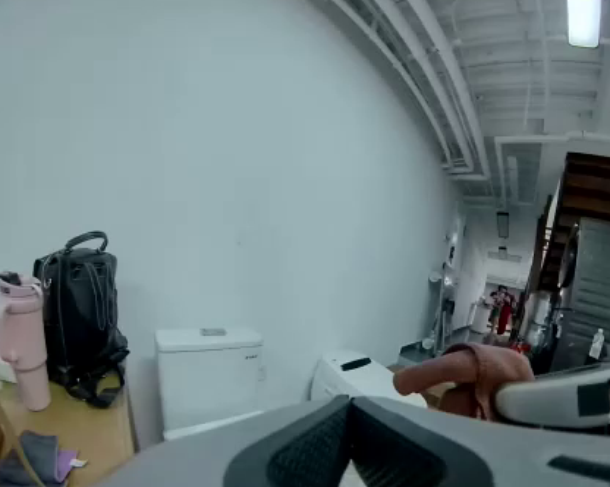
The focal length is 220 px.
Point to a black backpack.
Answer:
[81,308]

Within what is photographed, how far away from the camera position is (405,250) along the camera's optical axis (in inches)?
71.75

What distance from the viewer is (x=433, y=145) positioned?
209.8cm

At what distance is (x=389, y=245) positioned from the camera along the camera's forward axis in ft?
5.395

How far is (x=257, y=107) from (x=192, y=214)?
52.4 cm

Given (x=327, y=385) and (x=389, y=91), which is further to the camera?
(x=389, y=91)

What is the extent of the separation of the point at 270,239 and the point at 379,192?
897mm

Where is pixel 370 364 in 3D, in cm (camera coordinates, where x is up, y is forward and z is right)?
(-72.5, 115.6, 37.8)

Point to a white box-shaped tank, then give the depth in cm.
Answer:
[208, 379], 62.6 cm

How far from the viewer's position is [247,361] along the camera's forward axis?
713 millimetres

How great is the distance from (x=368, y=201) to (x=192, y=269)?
1107 mm

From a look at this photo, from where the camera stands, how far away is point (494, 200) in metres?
2.580

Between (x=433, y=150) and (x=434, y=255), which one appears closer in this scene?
(x=433, y=150)

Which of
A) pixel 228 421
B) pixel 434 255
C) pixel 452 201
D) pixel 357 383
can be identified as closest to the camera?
pixel 228 421

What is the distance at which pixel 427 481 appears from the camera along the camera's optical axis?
1.43 inches

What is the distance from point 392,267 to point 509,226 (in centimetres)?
314.9

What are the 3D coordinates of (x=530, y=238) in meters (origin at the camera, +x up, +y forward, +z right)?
(0.328, 2.848, 4.037)

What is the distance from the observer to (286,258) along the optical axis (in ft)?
3.502

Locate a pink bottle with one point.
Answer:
(24, 343)

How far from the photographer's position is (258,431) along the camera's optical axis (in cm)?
6.2
